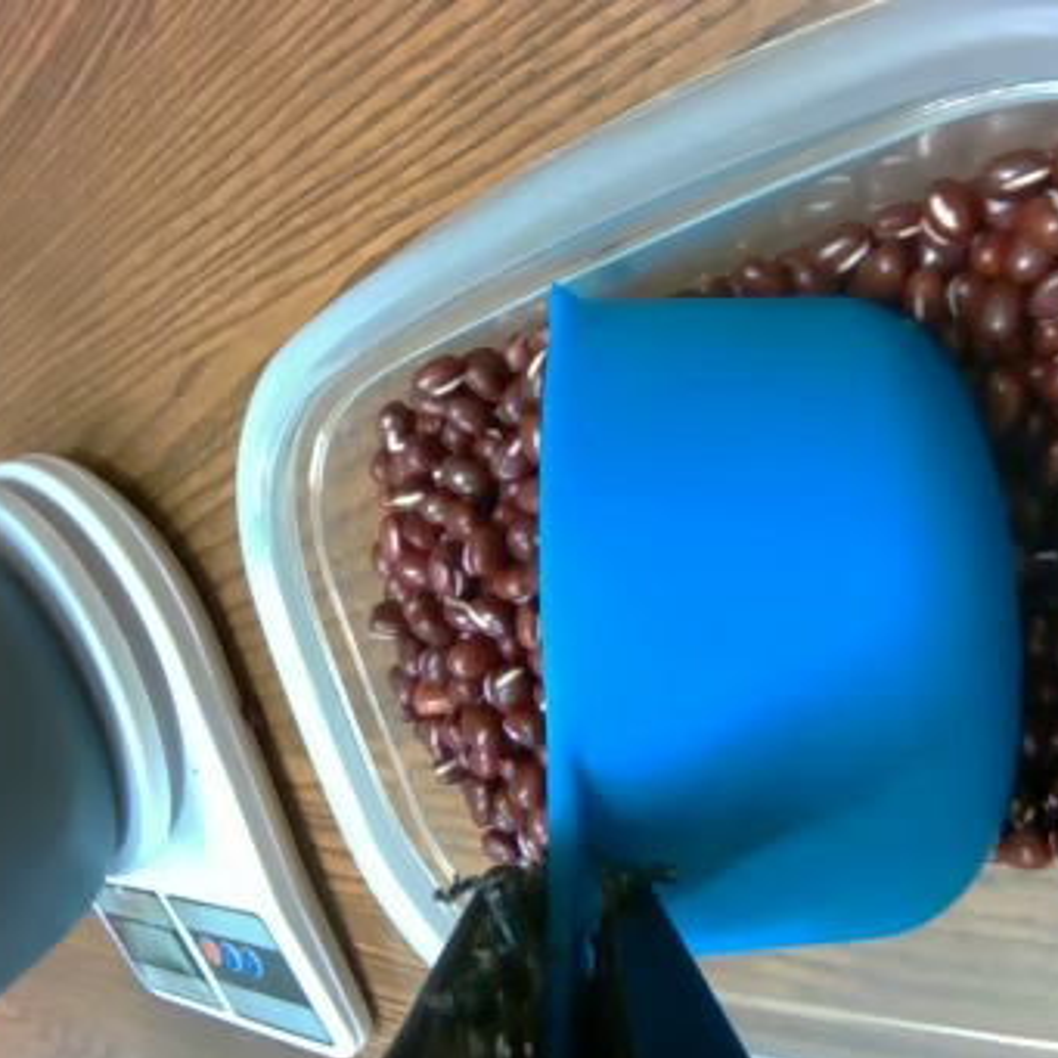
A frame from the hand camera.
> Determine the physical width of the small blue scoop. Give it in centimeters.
Roughly 5.0 centimeters.
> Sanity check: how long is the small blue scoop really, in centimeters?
About 7.1 centimeters, I think.
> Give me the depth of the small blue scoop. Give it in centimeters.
It's 9.8 centimeters away.
